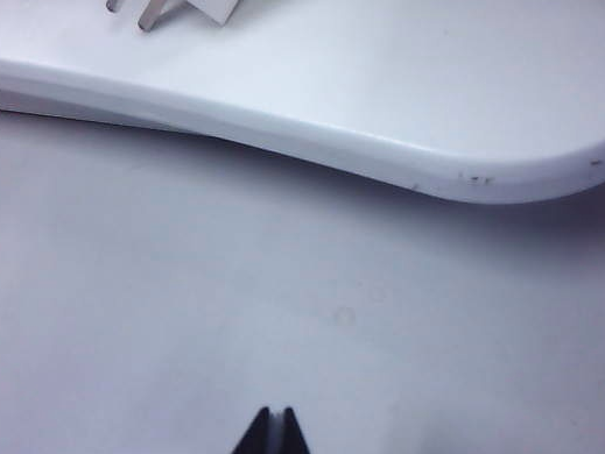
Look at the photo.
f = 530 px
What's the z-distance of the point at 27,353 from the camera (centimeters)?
Approximately 18.6 centimeters.
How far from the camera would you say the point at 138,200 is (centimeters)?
The depth is 21.4 centimeters.
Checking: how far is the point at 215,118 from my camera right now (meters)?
Depth: 0.153 meters.
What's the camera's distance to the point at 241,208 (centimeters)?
That's 20.2 centimeters.
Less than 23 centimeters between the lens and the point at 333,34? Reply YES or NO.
YES
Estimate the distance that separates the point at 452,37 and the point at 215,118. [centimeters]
roughly 7.1 centimeters
